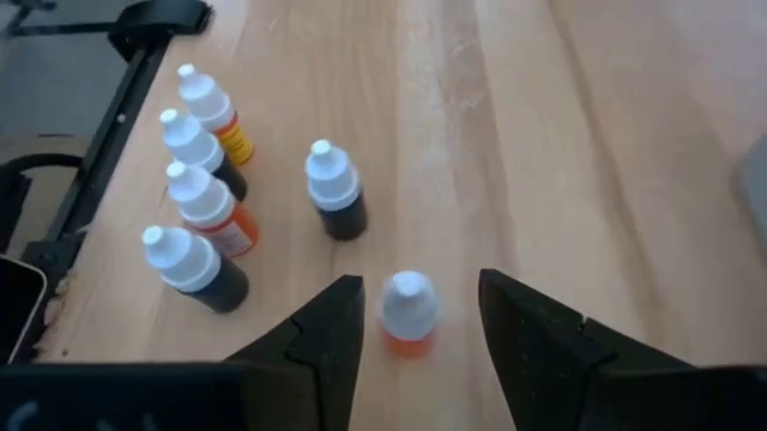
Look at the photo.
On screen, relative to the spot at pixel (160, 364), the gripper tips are higher.
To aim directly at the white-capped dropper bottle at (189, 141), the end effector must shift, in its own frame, up.
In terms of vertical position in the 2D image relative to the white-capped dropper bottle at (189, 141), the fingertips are further down.
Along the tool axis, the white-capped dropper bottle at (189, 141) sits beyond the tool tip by 4.4 centimetres.
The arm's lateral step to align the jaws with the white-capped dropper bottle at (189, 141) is 8.1 centimetres to the left.
